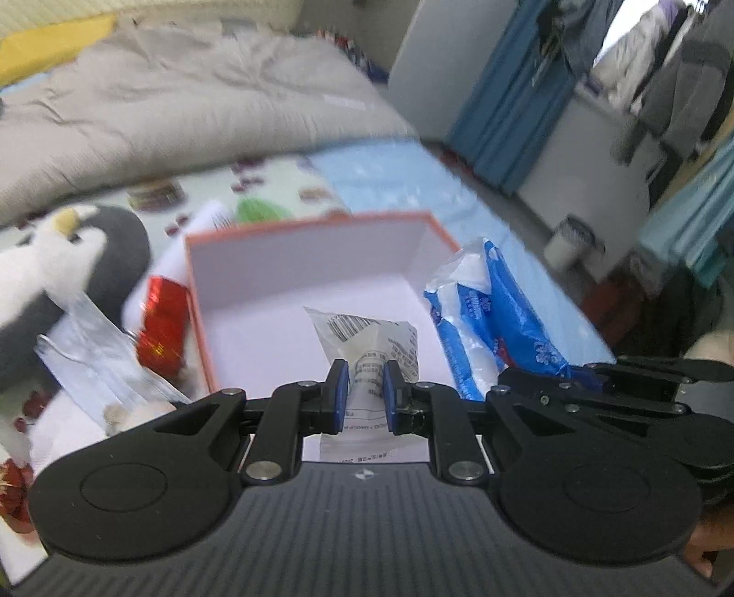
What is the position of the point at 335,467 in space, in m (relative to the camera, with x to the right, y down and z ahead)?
(-0.006, 0.036, 0.061)

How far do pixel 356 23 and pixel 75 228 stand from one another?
2.036 m

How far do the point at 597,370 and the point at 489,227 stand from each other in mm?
599

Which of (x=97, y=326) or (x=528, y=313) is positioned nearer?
(x=528, y=313)

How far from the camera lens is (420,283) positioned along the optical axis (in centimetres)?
48.2

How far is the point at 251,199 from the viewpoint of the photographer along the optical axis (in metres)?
0.525

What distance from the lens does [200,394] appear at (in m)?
0.317

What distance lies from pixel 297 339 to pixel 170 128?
40.8cm

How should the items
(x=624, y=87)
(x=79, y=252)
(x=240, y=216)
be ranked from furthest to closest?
(x=624, y=87) > (x=240, y=216) > (x=79, y=252)

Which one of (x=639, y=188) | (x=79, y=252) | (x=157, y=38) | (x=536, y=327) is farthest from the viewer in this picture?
(x=639, y=188)

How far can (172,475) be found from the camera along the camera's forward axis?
2.03 inches

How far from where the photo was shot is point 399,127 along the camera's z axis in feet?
2.862

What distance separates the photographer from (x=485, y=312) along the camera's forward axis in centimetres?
20.5

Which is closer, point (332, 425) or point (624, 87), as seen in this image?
point (332, 425)

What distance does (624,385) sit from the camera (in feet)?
0.485

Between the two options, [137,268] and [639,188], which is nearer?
[137,268]

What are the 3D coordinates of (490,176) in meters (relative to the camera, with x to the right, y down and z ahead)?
(0.836, -0.746, 2.114)

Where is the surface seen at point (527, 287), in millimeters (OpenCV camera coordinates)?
(312, 0, 611)

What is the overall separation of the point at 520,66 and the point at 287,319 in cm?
218.2

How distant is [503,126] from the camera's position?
6.167 feet

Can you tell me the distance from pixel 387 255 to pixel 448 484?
418mm

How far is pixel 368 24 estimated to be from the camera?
1582 millimetres

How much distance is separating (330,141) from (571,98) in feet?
6.081
